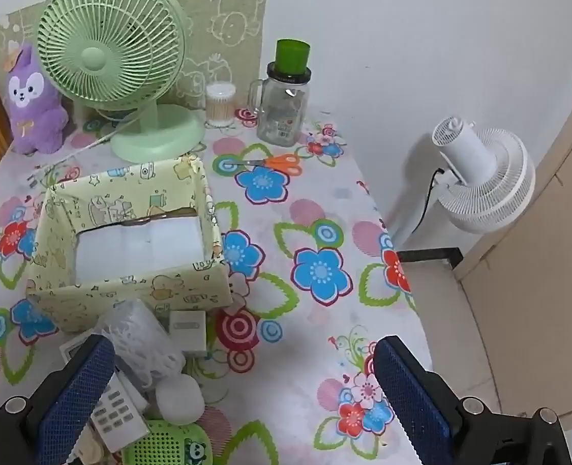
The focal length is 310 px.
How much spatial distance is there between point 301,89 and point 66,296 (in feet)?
1.444

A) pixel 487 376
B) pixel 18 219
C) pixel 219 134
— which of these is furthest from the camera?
pixel 487 376

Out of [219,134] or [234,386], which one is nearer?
[234,386]

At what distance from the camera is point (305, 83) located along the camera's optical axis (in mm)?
464

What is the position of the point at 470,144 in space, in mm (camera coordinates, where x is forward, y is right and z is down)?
(588, 412, -195)

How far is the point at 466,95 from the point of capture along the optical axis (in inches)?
27.12

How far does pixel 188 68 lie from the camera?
0.531 meters

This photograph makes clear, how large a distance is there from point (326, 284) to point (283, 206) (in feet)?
0.449

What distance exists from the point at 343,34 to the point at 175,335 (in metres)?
0.606

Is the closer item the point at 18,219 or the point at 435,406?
the point at 435,406

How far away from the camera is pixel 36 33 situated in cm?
24.8

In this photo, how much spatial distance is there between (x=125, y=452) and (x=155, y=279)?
182 mm

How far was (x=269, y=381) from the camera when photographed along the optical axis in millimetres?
306

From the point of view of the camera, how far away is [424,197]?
0.995 metres

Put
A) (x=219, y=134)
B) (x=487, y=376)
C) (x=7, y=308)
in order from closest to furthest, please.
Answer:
(x=7, y=308), (x=219, y=134), (x=487, y=376)

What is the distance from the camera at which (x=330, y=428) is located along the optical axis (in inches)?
11.13

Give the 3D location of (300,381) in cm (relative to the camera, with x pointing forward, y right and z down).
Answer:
(31.1, 2.0, 15.9)

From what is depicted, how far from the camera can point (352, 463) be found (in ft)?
0.856

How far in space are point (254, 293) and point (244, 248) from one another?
6.6cm

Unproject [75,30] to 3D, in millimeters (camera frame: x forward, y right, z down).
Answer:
(246, -232, -243)

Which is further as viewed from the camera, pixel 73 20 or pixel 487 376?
pixel 487 376

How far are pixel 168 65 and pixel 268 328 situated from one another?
0.346m

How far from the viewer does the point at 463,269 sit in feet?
4.303
